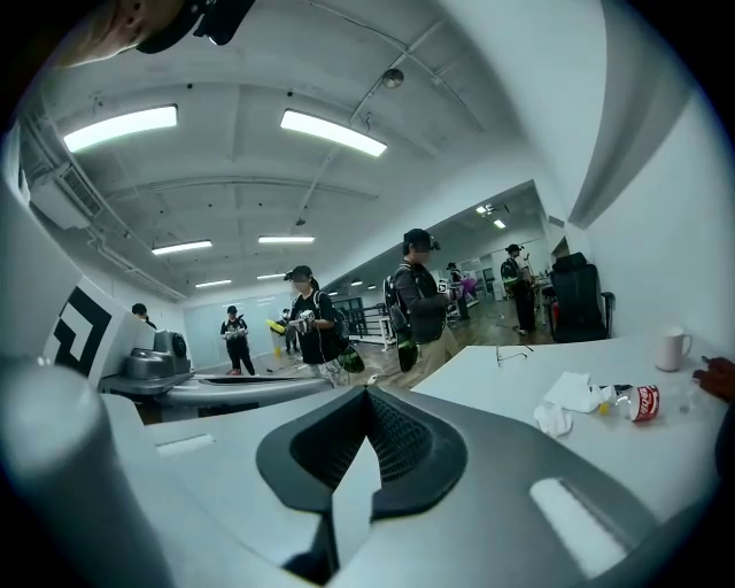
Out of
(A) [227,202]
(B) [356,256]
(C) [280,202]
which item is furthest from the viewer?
(B) [356,256]

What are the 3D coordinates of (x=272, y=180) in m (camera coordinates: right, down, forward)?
(-1.433, -1.738, 2.156)

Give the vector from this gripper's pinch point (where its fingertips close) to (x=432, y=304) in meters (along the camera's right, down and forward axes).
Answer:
(0.436, 0.009, 1.002)

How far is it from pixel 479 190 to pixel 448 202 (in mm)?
474

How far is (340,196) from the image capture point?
10.378 feet

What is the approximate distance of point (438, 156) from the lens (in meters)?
2.15

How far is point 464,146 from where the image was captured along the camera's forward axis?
1.83m

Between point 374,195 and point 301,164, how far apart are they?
155.2cm

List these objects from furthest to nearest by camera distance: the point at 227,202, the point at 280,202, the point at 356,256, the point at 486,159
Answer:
the point at 356,256, the point at 280,202, the point at 227,202, the point at 486,159

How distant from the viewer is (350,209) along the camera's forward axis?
368.0 centimetres

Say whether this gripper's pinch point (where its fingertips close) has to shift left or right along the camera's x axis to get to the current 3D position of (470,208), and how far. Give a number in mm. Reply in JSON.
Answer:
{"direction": "right", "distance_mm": 1401}

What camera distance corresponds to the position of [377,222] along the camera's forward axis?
10.986 ft

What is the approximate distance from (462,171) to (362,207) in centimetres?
220.9

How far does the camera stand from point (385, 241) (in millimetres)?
3251

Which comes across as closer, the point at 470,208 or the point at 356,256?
the point at 470,208

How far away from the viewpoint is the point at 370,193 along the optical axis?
10.187ft

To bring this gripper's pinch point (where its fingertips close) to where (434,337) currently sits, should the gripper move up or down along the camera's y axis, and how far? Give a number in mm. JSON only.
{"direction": "down", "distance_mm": 236}

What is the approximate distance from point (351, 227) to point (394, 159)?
1.93 metres

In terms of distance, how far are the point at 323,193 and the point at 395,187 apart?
134.5 centimetres

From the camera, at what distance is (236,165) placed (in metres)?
1.68

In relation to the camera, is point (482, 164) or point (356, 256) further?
point (356, 256)

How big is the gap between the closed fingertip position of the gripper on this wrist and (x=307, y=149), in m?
2.79

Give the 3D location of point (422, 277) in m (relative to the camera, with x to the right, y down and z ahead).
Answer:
(0.393, -0.132, 1.216)

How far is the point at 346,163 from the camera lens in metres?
2.27

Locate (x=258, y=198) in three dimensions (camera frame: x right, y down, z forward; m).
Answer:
(-1.935, -1.741, 2.565)

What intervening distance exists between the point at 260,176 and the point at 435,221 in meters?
2.72

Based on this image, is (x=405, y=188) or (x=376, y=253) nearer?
(x=405, y=188)
